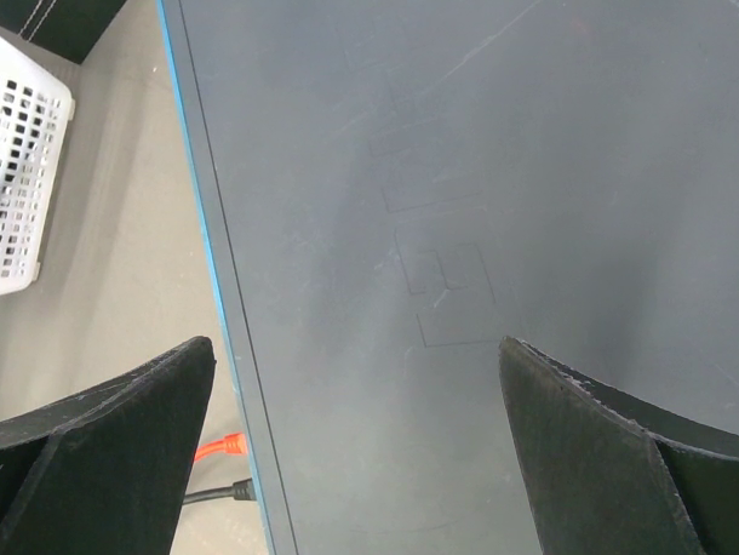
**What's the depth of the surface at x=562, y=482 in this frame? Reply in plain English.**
The surface at x=562, y=482 sits 0.102 m from the camera.

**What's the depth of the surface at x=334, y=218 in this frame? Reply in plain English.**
The surface at x=334, y=218 sits 0.256 m from the camera.

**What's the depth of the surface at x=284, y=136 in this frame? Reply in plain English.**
The surface at x=284, y=136 sits 0.275 m from the camera.

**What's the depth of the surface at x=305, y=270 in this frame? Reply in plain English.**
The surface at x=305, y=270 sits 0.262 m from the camera.

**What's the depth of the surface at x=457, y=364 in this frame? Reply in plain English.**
The surface at x=457, y=364 sits 0.223 m from the camera.

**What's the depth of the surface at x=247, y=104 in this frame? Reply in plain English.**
The surface at x=247, y=104 sits 0.288 m from the camera.

